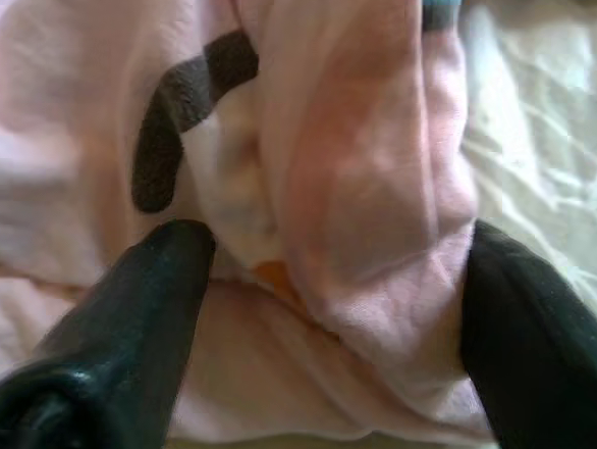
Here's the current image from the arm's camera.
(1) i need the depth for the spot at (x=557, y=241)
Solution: 0.127 m
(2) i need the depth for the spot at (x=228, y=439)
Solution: 0.107 m
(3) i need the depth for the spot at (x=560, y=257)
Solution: 0.126 m
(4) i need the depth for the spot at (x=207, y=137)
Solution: 0.081 m
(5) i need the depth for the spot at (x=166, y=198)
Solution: 0.094 m
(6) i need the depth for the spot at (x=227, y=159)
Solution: 0.082 m
